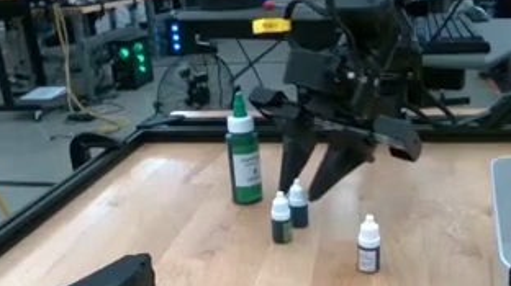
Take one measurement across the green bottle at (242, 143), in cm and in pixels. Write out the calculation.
Real size ~ 11.8 cm
Endpoints: (237, 93), (248, 202)
Size in pixels = sqrt((248 - 237)**2 + (202 - 93)**2) = 110 px
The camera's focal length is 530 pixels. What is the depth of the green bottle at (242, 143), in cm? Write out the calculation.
Distance from the camera = focal length * real size / size in pixels = 530 * 11.8 / 110 = 56.9 cm
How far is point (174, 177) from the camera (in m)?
0.676
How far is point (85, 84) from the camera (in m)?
4.432
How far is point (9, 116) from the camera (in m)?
4.366
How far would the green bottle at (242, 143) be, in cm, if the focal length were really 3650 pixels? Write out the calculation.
Distance from the camera = focal length * real size / size in pixels = 3650 * 11.8 / 110 = 391.5 cm
